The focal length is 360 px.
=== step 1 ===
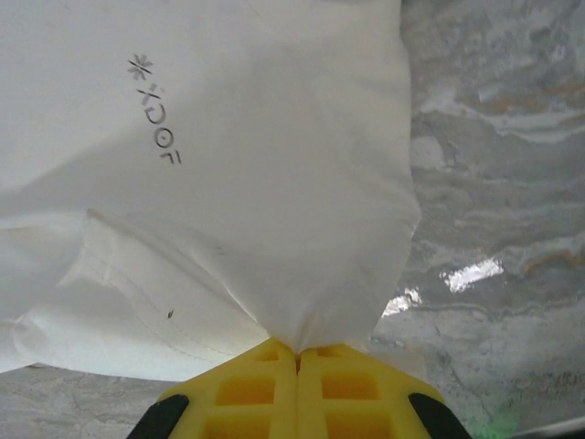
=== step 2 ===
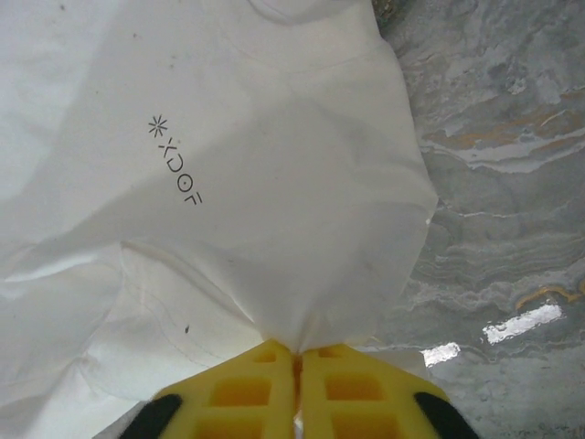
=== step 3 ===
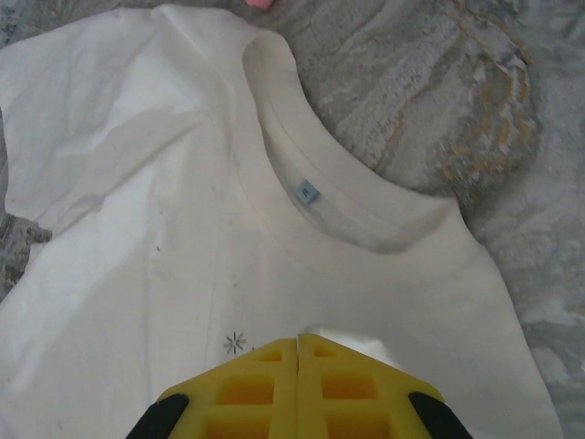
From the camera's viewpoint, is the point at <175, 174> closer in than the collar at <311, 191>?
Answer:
No
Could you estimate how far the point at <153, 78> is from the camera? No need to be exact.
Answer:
30 cm
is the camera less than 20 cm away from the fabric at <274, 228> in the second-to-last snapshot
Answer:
No
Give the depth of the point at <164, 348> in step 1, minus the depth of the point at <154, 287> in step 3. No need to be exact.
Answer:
-10 cm
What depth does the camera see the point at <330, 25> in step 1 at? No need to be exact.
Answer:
21 cm
